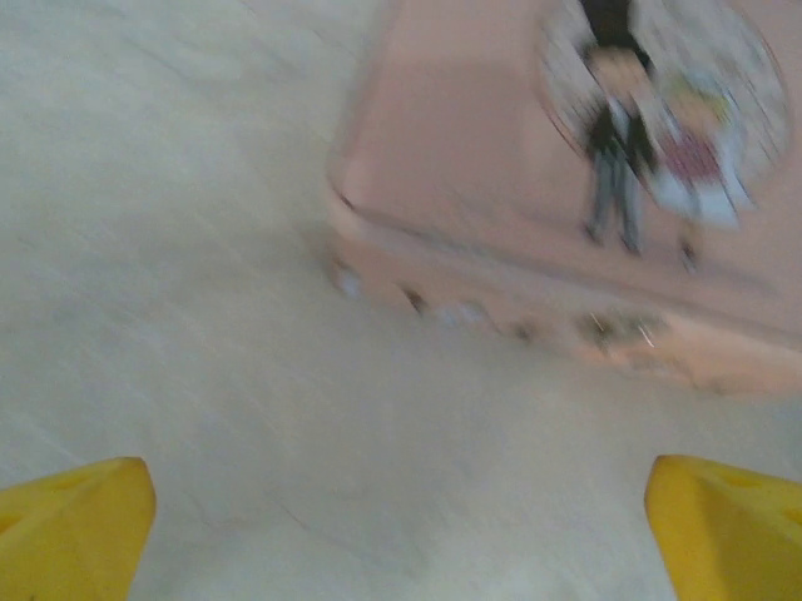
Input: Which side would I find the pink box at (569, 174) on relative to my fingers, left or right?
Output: right
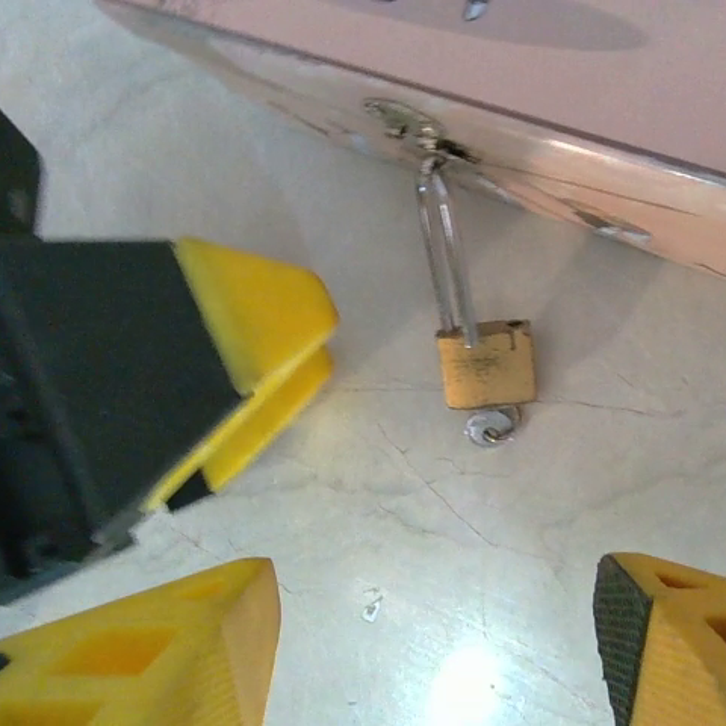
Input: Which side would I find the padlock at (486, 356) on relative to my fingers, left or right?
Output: right
